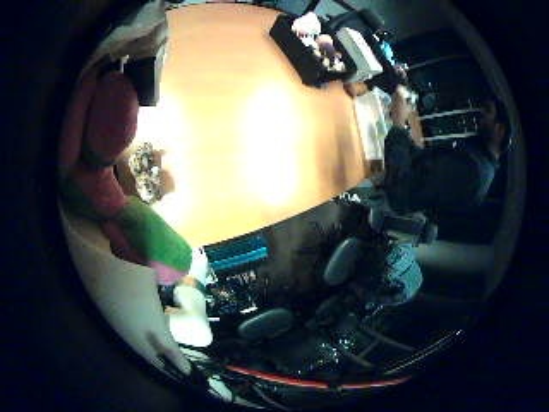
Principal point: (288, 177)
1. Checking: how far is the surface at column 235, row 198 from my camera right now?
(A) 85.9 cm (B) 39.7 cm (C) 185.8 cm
(B)
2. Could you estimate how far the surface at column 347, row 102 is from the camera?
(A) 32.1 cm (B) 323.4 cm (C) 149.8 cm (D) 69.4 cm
(D)
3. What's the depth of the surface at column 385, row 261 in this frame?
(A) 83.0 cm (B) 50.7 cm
(A)
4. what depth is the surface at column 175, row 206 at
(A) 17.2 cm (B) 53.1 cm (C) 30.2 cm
(C)
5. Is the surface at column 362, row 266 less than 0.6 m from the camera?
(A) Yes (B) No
(B)
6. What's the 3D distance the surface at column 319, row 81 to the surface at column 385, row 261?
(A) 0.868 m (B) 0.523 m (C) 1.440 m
(C)
